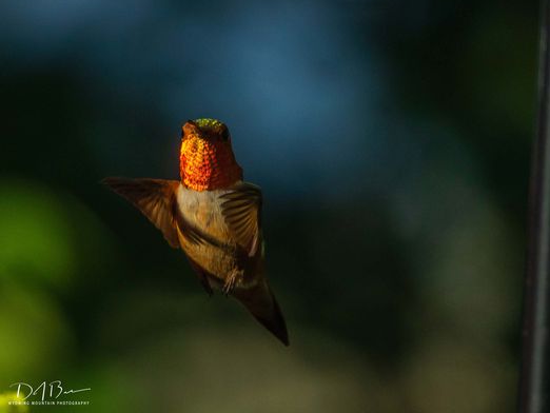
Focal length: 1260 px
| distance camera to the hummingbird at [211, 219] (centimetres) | 35.6 |
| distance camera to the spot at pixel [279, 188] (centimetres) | 37.1 |
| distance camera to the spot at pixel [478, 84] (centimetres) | 37.0 |
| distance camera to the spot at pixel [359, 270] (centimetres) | 37.5 |
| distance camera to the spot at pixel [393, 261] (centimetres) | 37.4 |
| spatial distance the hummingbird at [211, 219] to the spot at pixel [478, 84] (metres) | 0.088 |
